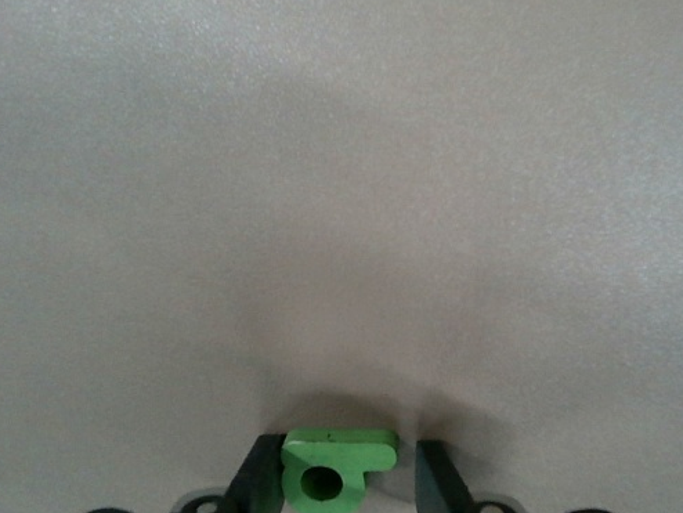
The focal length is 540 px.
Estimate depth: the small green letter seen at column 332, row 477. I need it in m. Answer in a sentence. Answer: In camera coordinates, the small green letter seen at column 332, row 477 has a depth of 0.153 meters.
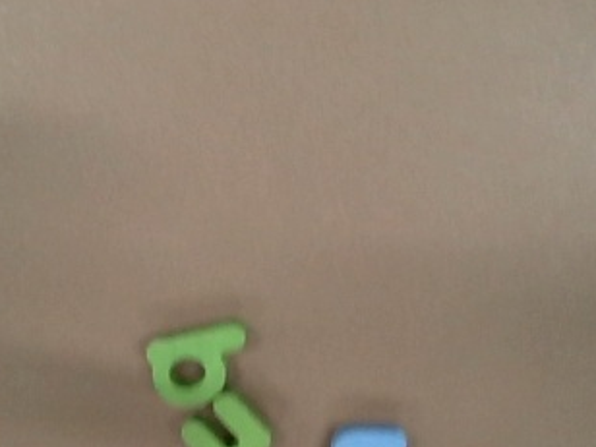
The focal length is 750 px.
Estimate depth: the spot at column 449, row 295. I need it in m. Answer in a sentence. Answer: In camera coordinates, the spot at column 449, row 295 has a depth of 0.243 meters.
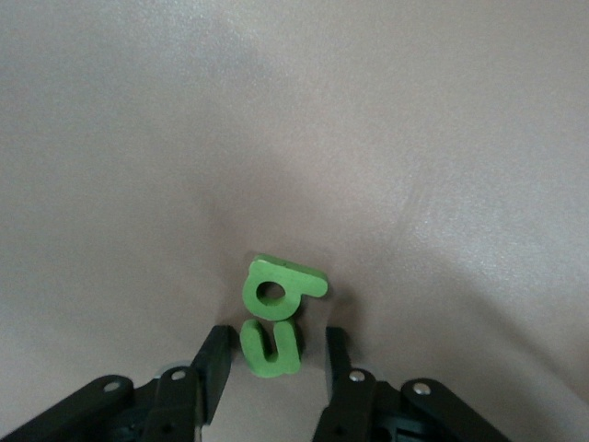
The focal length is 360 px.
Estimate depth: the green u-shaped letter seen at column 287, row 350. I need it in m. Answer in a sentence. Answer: In camera coordinates, the green u-shaped letter seen at column 287, row 350 has a depth of 0.148 meters.
